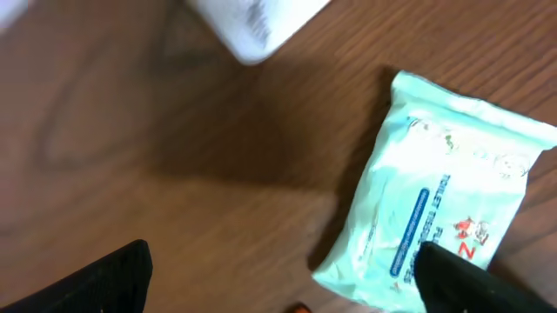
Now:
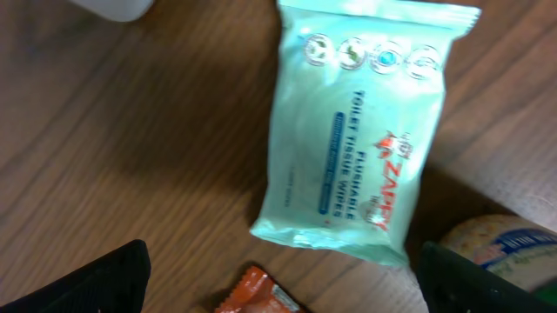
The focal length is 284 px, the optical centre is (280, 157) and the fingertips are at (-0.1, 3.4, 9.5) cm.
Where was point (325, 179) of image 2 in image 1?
[401, 245]
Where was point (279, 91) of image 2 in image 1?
[375, 157]
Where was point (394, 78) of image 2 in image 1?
[482, 172]
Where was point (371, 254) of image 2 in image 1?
out of view
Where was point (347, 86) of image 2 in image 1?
[438, 168]
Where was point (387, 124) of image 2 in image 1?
[468, 209]
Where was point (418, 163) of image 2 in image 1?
[490, 252]
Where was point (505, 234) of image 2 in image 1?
out of view
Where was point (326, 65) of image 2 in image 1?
[425, 146]
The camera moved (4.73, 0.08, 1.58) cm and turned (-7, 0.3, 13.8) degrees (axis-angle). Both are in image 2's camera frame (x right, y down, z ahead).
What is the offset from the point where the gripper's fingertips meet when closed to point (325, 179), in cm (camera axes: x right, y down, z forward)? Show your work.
In image 1: (401, 245)
Lens distortion: small
Corrected for the turn = (401, 245) rotated by (7, -0.3, -13.8) degrees = (409, 178)
Shift in x = 409 - 325 = 84 px
Pixels from centre = 409 - 280 = 129 px
Depth = (focal length * move right - pixels from centre * move ahead) / shift = (284 * 4.73 - 129 * 1.58) / 84 = (1343.32 - 203.82) / 84 = 1139.5 / 84 = 13.6 cm
Right of the camera = (x - centre x) * depth / focal length = (325 - 280) * 13.6 / 284 = 2.2 cm
Down from the camera = (y - centre y) * depth / focal length = (179 - 157) * 13.6 / 284 = 1.1 cm
From the fingertips = (right, down, depth) - fingertips = (2.2, 1.1, 13.6) - (-0.1, 3.4, 9.5) = (2.3, -2.3, 4.1) cm
Between the fingers? no
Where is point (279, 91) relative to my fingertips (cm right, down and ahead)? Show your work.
In image 1: (375, 157)
Lens distortion: small
Corrected for the turn = (375, 157) rotated by (7, -0.3, -13.8) degrees = (368, 100)
Shift in x = 368 - 279 = 89 px
Pixels from centre = 368 - 280 = 88 px
Depth = (focal length * move right - pixels from centre * move ahead) / shift = (284 * 4.73 - 88 * 1.58) / 89 = (1343.32 - 139.04) / 89 = 1204.28 / 89 = 13.5 cm
Right of the camera = (x - centre x) * depth / focal length = (279 - 280) * 13.5 / 284 = 0.0 cm
Down from the camera = (y - centre y) * depth / focal length = (91 - 157) * 13.5 / 284 = -3.1 cm
From the fingertips = (right, down, depth) - fingertips = (0.0, -3.1, 13.5) - (-0.1, 3.4, 9.5) = (0.1, -6.5, 4.0) cm
Between the fingers? no
